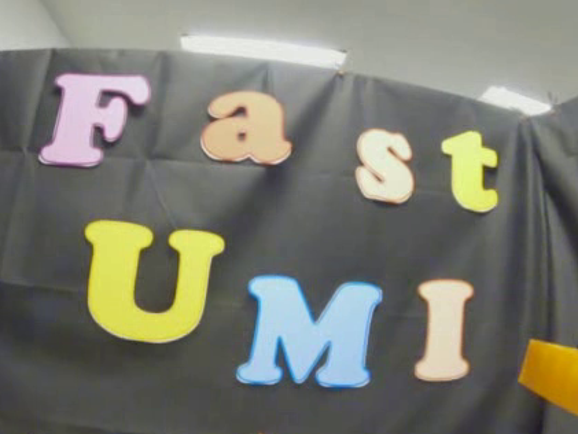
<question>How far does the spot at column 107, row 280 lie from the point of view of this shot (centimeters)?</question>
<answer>The spot at column 107, row 280 appears at a camera distance of 98.5 cm.</answer>
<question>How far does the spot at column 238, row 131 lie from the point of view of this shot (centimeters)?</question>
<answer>The spot at column 238, row 131 appears at a camera distance of 117.9 cm.</answer>
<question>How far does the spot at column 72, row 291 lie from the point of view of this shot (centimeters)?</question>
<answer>The spot at column 72, row 291 appears at a camera distance of 95.9 cm.</answer>
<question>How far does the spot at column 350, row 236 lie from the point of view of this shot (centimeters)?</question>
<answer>The spot at column 350, row 236 appears at a camera distance of 112.0 cm.</answer>
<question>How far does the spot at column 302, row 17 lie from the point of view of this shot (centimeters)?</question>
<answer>The spot at column 302, row 17 appears at a camera distance of 256.2 cm.</answer>
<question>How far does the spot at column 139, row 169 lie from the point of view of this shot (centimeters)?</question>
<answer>The spot at column 139, row 169 appears at a camera distance of 109.6 cm.</answer>
